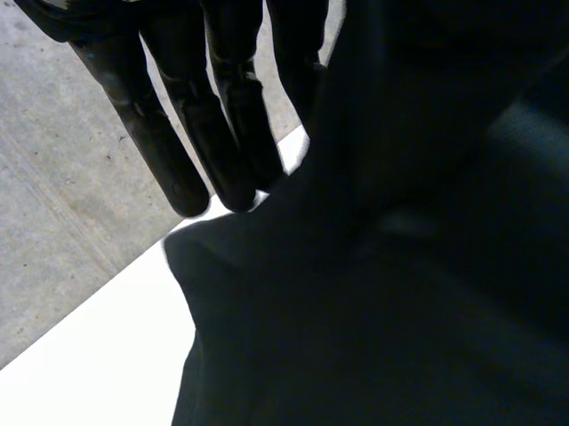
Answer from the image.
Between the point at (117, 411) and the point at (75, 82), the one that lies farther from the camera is the point at (75, 82).
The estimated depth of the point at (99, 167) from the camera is 20.8 inches.
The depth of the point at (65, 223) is 19.3 inches.
